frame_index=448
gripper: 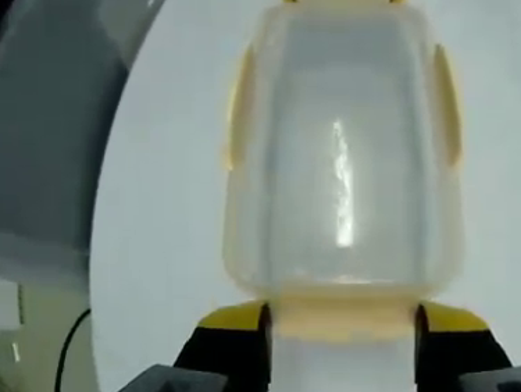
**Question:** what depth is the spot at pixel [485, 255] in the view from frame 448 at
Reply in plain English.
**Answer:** 0.152 metres, roughly.

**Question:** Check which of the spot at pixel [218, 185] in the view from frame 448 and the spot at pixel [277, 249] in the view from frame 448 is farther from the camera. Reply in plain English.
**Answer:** It would be the spot at pixel [218, 185] in the view from frame 448.

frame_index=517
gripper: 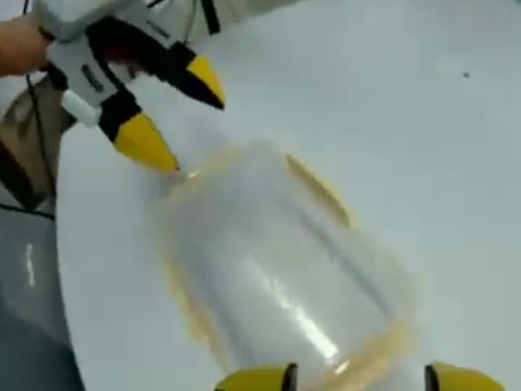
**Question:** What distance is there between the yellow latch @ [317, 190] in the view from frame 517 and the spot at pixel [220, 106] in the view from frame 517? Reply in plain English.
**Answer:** About 0.115 metres apart.

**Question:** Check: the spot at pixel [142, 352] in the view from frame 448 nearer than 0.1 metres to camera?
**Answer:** no

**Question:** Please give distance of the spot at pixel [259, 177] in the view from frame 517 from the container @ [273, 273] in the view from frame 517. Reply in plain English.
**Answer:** Approximately 0.106 metres.

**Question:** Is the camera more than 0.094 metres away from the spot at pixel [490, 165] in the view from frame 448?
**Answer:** yes

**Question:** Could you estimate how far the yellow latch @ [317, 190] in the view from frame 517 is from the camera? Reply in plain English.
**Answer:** The camera is 0.281 metres from the yellow latch @ [317, 190] in the view from frame 517.

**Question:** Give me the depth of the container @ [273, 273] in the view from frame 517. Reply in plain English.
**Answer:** Maybe 0.244 metres.

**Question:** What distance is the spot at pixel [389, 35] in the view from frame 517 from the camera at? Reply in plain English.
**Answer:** 0.455 metres from the camera.

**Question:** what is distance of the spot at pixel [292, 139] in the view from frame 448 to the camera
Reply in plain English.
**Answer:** About 0.200 metres.

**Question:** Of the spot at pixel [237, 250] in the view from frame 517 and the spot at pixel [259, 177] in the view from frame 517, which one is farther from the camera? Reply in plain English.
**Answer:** That's the spot at pixel [259, 177] in the view from frame 517.

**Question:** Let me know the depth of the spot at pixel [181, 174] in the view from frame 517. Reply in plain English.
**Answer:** The depth is 0.354 metres.

